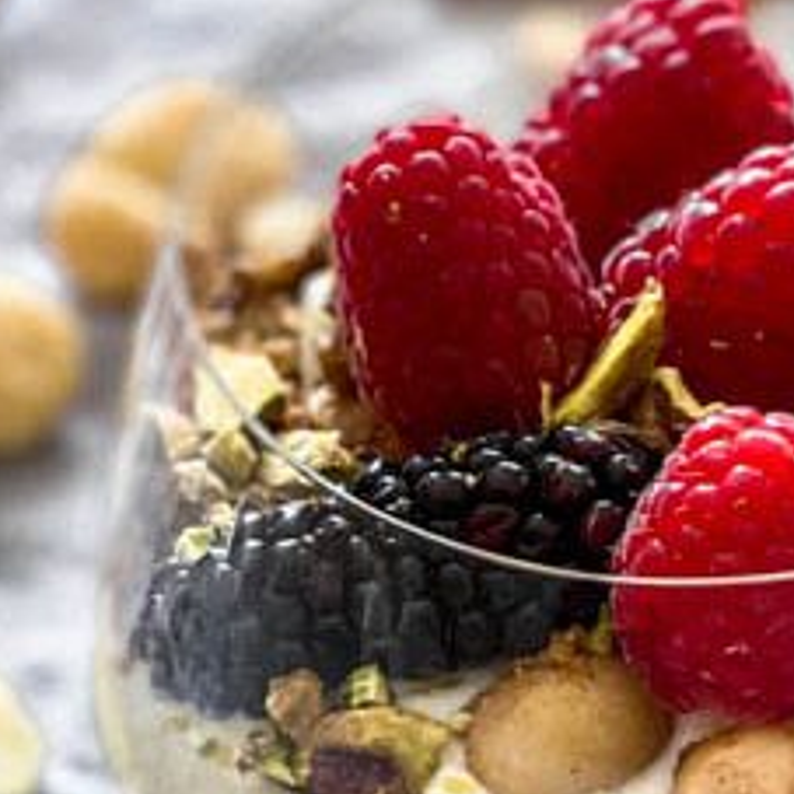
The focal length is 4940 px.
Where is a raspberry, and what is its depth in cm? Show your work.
Position in the image: (456, 285)
Edges: (414, 124), (494, 428)
Size in pixels = sqrt((494 - 414)**2 + (428 - 124)**2) = 314 px
Physical size ~ 2.2 cm
Depth = focal length * physical size / size in pixels = 4940 * 2.2 / 314 = 34.6 cm
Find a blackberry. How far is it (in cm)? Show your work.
Position in the image: (334, 606)
Edges: (141, 617), (596, 596)
Size in pixels = sqrt((596 - 141)**2 + (617 - 596)**2) = 455 px
Physical size ~ 3.1 cm
Depth = focal length * physical size / size in pixels = 4940 * 3.1 / 455 = 33.7 cm
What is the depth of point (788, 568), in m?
0.330
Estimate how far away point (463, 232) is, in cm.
34.2
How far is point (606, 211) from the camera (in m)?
0.367
